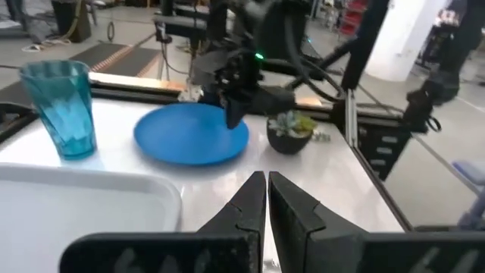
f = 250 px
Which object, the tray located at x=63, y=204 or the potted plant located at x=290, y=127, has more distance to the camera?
potted plant
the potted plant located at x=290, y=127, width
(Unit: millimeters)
96
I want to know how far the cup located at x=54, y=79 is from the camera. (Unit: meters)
0.366
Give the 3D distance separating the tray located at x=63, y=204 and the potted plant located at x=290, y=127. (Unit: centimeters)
40.5
